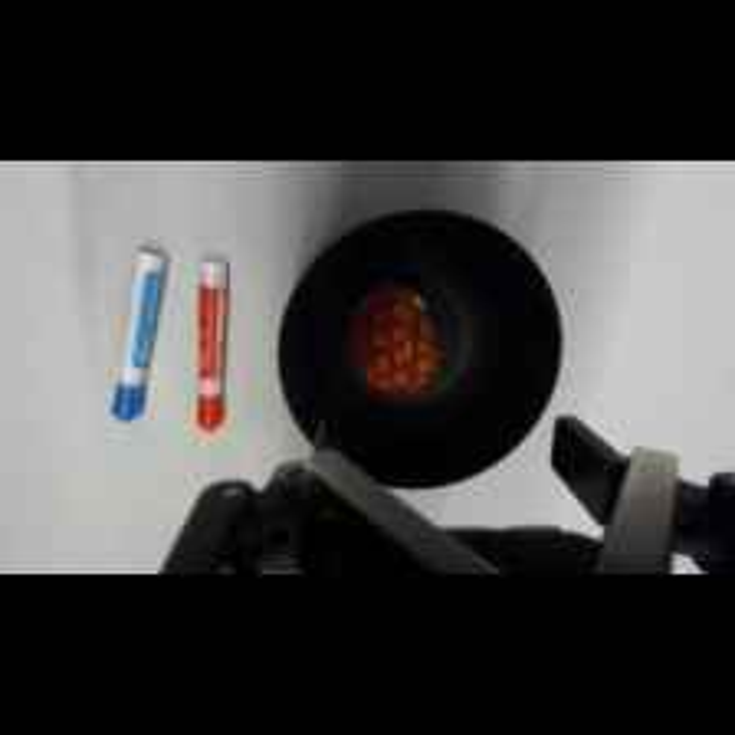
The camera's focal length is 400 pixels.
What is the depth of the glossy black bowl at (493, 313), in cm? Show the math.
True size ≈ 17.1 cm
Edge pixels: (305, 273), (537, 416)
Size in pixels = √((537 − 305)² + (416 − 273)²) = 273 px
Distance from the camera = focal length × true size / size in pixels = 400 × 17.1 / 273 = 25.1 cm
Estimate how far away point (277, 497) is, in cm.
10.4
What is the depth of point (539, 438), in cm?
32.8
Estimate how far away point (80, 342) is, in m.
0.28
